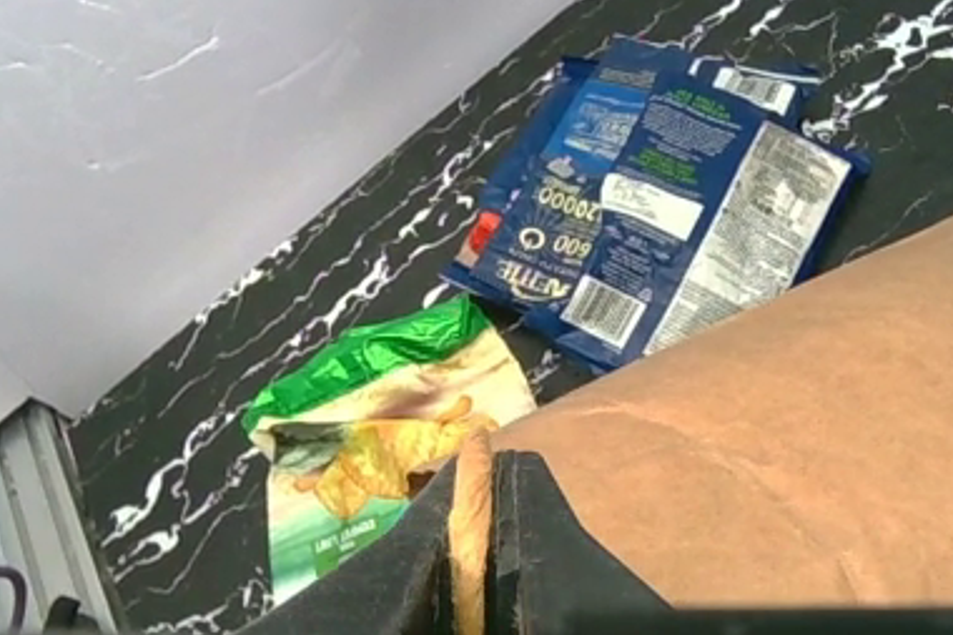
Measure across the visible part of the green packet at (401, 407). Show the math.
Real size: about 16.3 cm
Edges: (267, 500), (500, 339)
Size in pixels = sqrt((500 - 267)^2 + (500 - 339)^2) = 283 px
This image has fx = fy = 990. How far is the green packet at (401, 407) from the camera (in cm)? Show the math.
Depth = focal length * real size / size in pixels = 990 * 16.3 / 283 = 57.0 cm
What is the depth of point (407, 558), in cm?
9.7
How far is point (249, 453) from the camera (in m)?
0.652
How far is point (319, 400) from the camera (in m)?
0.560
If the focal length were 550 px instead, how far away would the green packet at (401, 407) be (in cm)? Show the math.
Depth = focal length * real size / size in pixels = 550 * 16.3 / 283 = 31.7 cm
